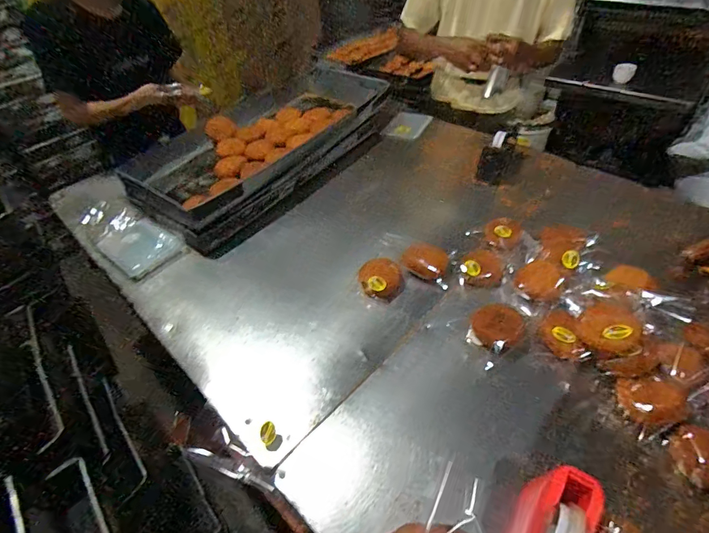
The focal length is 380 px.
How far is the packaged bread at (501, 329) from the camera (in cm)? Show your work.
Edge pixels: (469, 326), (526, 326)
Real span ≈ 11.2 cm
Span in pixels = 526 - 469 = 57 px
Depth = focal length · real span / span in pixels = 380 · 11.2 / 57 = 74.7 cm
